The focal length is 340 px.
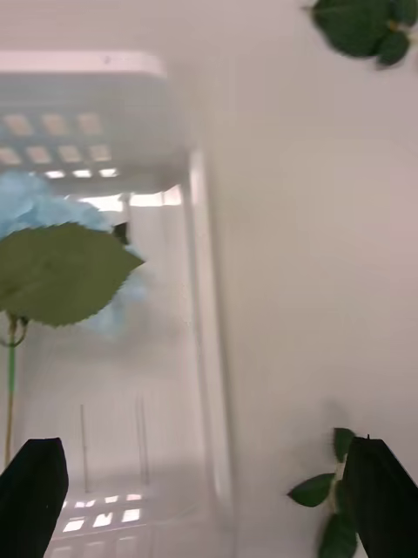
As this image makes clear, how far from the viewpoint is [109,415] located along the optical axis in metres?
0.296

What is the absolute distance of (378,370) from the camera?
1.107ft

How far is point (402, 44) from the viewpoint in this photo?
360 mm

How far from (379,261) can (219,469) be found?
0.252 meters

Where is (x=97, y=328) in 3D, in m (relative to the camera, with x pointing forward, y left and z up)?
(0.302, 0.097, -0.043)

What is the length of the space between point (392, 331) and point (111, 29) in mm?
416

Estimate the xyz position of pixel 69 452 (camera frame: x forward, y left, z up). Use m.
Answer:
(0.290, 0.118, -0.149)

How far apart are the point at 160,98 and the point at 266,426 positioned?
291 millimetres

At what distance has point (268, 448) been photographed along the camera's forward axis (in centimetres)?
31.9

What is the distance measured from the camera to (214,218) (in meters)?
0.333

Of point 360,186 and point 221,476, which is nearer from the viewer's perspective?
point 221,476

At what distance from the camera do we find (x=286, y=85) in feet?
1.163

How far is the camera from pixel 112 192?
315 millimetres

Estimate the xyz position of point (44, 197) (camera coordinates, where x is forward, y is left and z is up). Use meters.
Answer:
(0.242, 0.116, 0.058)

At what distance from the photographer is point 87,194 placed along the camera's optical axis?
311 mm

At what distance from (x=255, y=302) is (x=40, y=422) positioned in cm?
21.8

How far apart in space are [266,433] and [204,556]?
108 millimetres

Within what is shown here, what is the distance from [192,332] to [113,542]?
17.9 cm

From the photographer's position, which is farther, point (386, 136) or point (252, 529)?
point (386, 136)

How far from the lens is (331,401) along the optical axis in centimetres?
32.9

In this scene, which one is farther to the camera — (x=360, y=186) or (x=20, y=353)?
(x=360, y=186)
